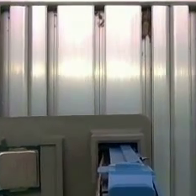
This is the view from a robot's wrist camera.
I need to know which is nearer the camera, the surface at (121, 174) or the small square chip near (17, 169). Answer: the surface at (121, 174)
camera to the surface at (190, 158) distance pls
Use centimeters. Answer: 28 centimeters
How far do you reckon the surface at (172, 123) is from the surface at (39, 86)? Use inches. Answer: 5 inches
